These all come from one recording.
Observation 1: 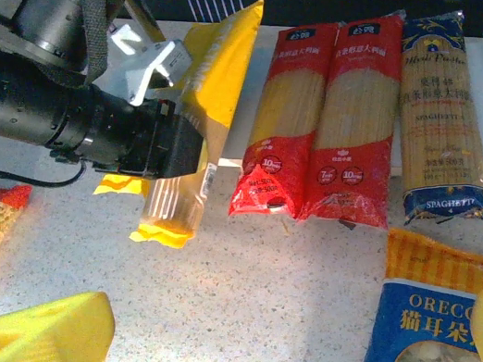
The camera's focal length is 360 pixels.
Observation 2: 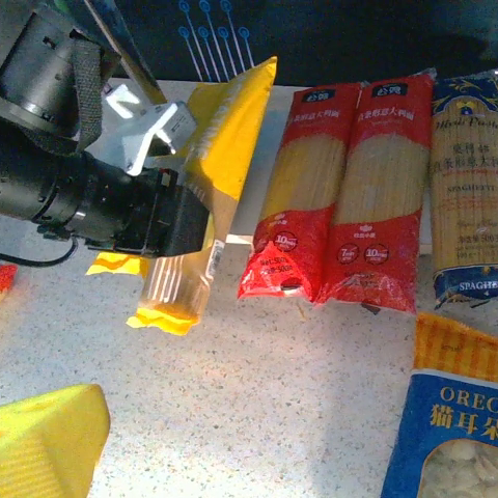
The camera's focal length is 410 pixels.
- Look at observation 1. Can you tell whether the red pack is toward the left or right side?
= right
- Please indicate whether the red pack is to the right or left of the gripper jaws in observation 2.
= right
